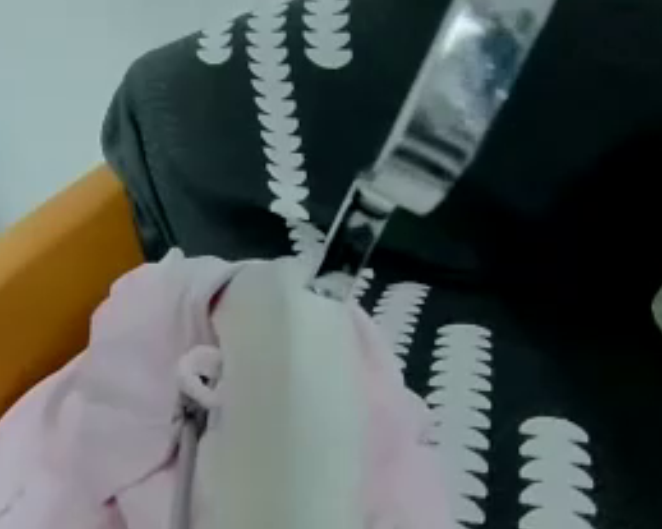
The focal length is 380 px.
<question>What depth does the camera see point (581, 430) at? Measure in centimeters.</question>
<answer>21.9 centimeters</answer>
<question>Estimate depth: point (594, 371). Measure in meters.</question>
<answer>0.263 meters</answer>
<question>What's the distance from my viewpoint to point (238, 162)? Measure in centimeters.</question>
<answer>43.2 centimeters</answer>
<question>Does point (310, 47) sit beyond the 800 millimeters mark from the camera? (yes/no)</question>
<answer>no</answer>
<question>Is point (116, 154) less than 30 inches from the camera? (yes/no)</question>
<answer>yes</answer>
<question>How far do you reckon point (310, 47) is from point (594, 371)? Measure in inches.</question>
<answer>14.8 inches</answer>
